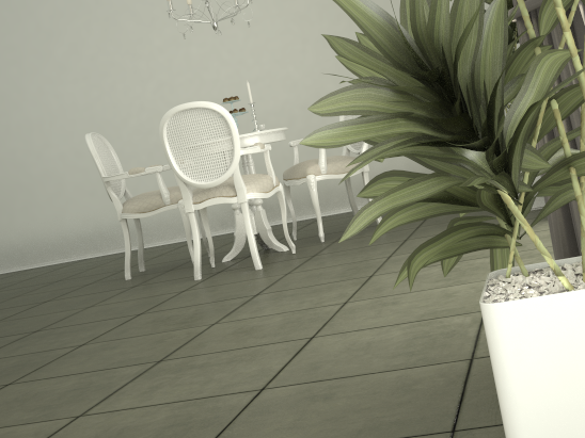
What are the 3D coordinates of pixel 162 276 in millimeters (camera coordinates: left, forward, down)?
(859, 6448, 377)

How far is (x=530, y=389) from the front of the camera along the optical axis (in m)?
1.57

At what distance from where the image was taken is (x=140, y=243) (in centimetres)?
704

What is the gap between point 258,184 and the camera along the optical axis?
5.85 meters

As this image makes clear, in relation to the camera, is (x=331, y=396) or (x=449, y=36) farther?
(x=331, y=396)

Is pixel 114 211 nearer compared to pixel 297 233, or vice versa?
pixel 297 233

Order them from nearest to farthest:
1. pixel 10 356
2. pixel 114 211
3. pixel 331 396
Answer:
1. pixel 331 396
2. pixel 10 356
3. pixel 114 211

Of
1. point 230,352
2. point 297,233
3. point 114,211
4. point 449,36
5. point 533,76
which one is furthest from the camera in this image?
point 114,211

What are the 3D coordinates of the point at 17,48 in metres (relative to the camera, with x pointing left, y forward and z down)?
(2.72, 9.48, -1.70)

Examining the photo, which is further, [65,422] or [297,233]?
[297,233]

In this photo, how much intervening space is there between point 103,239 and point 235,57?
7.34 feet

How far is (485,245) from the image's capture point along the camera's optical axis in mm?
1856

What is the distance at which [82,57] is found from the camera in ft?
30.5

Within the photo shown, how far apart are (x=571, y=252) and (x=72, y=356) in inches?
89.1

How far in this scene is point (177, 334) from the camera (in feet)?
13.3

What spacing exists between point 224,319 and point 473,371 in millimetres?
1847

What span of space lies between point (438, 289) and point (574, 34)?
1.58 metres

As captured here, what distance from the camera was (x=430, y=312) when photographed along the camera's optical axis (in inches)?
134

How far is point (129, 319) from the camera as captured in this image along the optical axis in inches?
189

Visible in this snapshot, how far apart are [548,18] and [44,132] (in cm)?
813

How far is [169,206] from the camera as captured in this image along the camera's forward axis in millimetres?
6548

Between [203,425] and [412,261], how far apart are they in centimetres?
107

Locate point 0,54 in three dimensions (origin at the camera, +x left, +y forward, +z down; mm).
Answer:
(2902, 9535, -1645)
